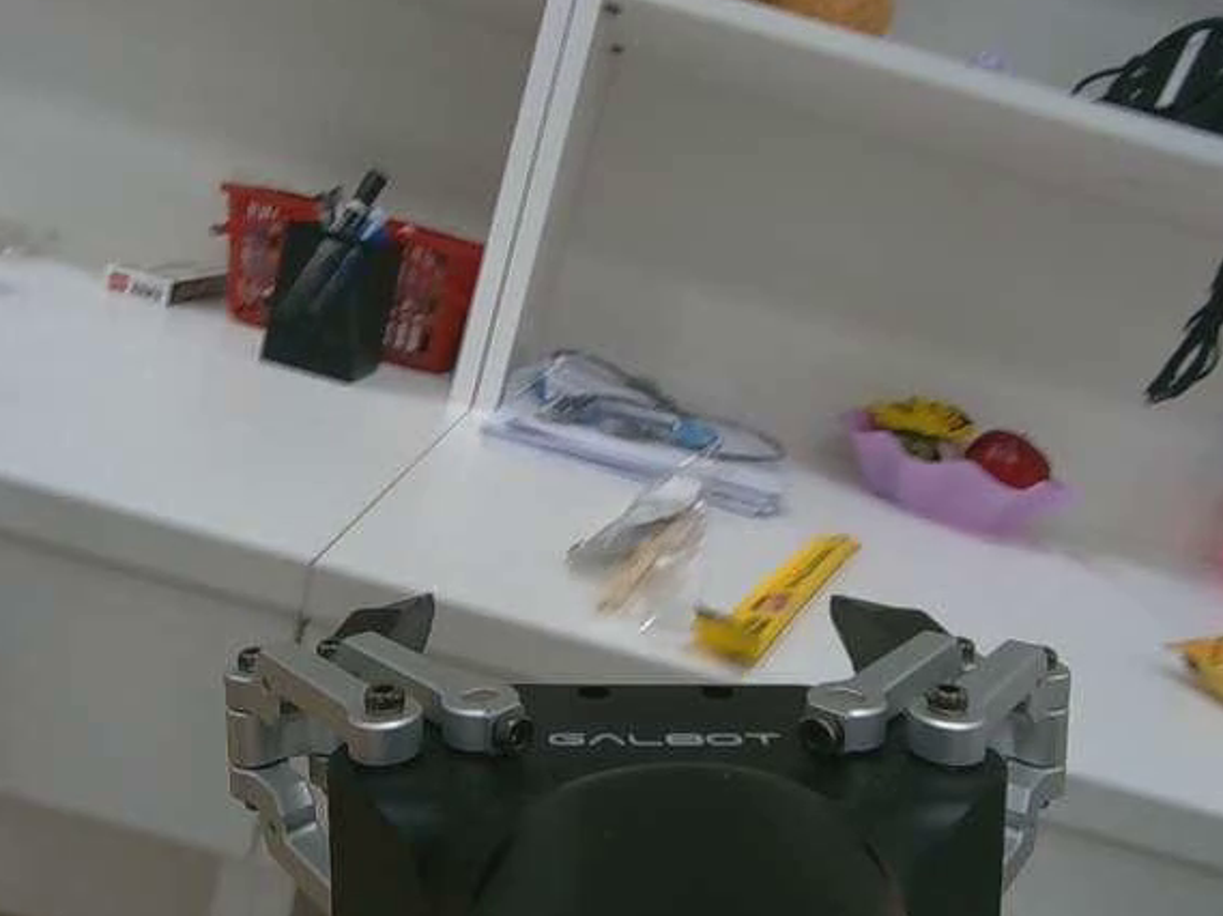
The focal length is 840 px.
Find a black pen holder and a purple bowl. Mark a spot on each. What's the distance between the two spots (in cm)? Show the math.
Black pen holder: pixel (334, 289), depth ~ 62.3 cm
Purple bowl: pixel (955, 493), depth ~ 67.8 cm
Gap in the image plane ~ 50.9 cm
Depth gap = 67.8 - 62.3 = 5.5 cm
Distance = sqrt(gap in the image plane**2 + depth gap**2) = sqrt(50.9**2 + 5.5**2) = 51.2 cm
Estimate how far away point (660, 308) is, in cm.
86.2
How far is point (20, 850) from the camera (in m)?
1.01
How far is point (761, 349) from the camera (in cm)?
86.4
